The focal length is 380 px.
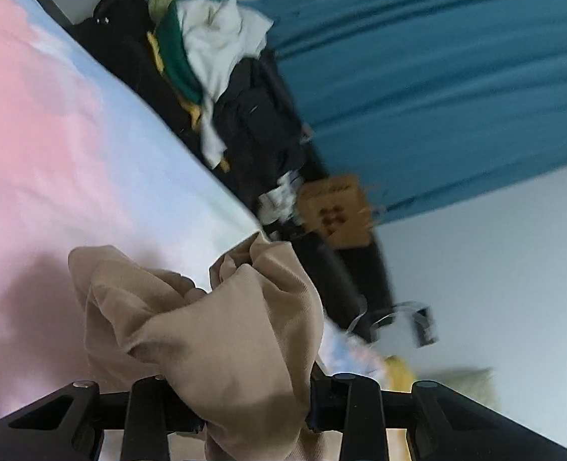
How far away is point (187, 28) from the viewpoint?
827 millimetres

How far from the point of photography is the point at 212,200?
44.5cm

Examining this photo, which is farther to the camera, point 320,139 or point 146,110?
point 320,139

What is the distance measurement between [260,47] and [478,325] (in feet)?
4.374

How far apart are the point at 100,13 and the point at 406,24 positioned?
1.070 metres

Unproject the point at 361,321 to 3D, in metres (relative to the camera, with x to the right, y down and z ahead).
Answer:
(0.293, 0.334, 1.353)

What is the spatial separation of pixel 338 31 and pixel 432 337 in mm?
1269

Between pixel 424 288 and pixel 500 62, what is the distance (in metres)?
1.100

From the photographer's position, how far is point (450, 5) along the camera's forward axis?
1161 mm

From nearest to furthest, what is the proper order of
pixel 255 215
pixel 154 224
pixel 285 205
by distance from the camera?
pixel 154 224 < pixel 255 215 < pixel 285 205

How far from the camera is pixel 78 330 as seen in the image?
0.225 m

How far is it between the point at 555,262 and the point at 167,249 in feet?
5.522

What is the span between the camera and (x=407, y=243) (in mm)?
1836

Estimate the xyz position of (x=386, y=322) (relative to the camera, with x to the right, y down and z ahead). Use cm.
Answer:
(45.4, 39.3, 156.4)

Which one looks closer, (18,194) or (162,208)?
(18,194)

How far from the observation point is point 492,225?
1.650m

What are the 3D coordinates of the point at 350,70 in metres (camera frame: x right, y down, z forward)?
(0.275, -0.647, 1.399)

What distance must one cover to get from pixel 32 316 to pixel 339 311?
1109 mm

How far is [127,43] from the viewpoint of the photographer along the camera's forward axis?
0.767 m

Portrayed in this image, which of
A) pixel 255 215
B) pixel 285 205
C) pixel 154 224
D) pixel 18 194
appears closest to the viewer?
pixel 18 194

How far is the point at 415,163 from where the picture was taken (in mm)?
1717

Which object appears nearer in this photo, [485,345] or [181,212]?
[181,212]

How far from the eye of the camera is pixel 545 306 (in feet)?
4.154
